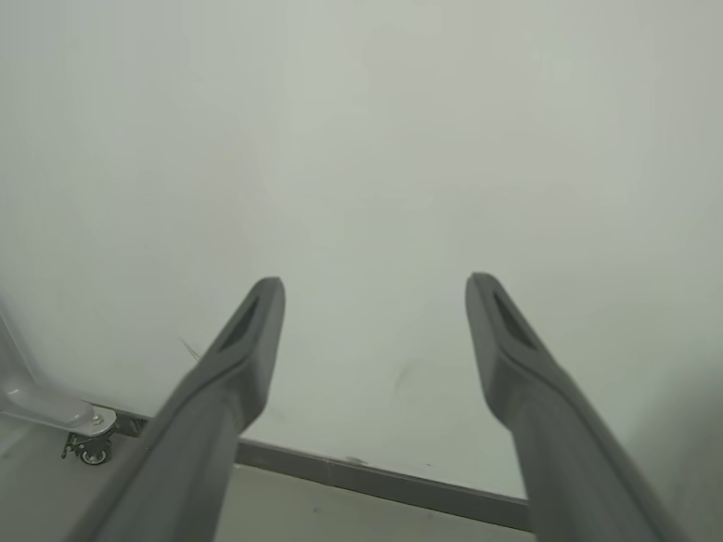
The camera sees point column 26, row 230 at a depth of 55.0 centimeters.
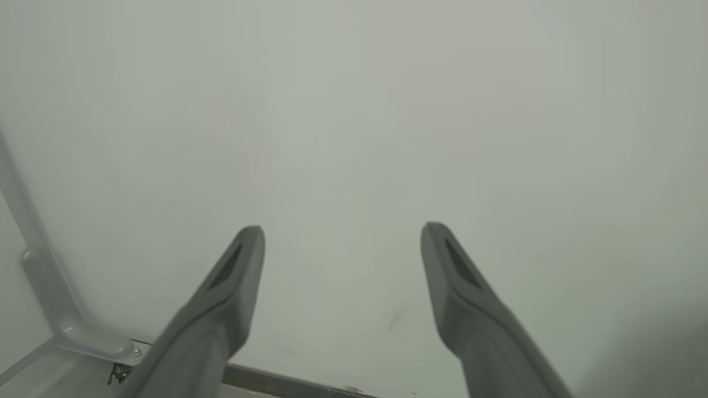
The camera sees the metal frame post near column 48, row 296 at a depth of 62.3 centimeters.
